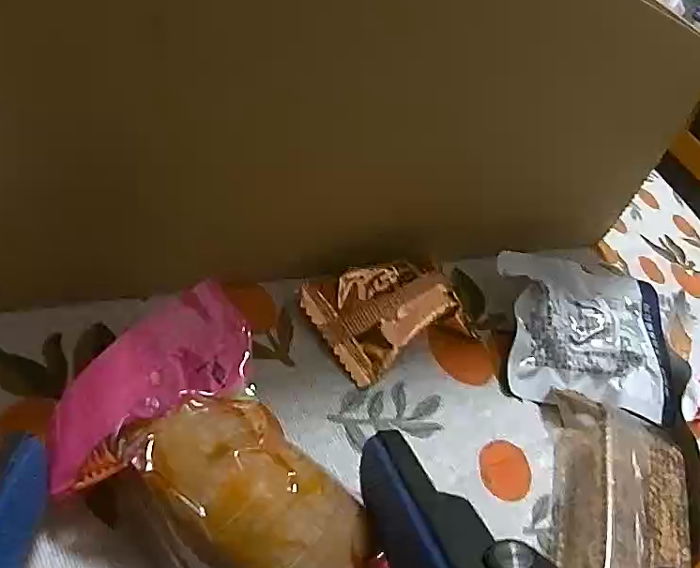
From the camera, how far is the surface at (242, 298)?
~17.7 centimetres.
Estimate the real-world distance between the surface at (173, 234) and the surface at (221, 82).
~4.8 centimetres.
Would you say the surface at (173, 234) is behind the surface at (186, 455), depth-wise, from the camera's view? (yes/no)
Yes.
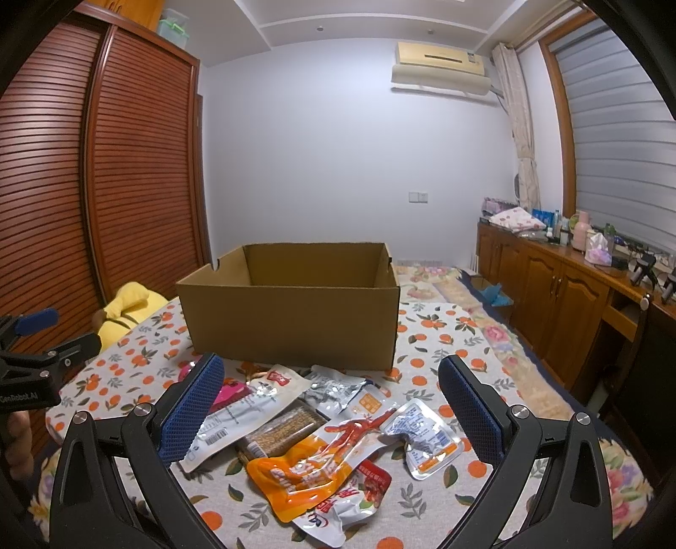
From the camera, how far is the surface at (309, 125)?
~193.6 centimetres.
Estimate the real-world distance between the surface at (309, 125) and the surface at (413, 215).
~118.7 centimetres.
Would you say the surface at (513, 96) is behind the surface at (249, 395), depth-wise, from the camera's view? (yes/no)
Yes.
